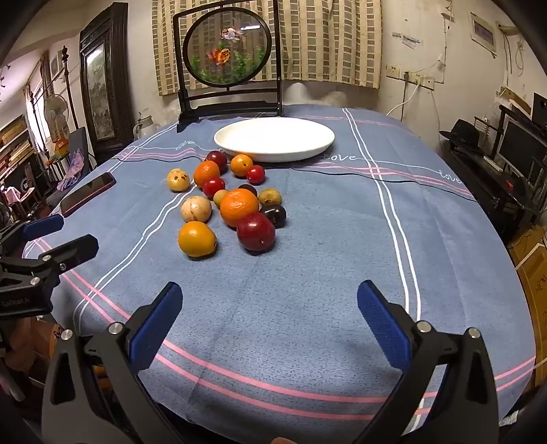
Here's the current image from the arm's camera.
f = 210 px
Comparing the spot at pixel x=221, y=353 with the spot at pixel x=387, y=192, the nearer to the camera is the spot at pixel x=221, y=353.
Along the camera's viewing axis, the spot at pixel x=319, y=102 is 1122 mm out.
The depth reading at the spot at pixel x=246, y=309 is 166 mm.
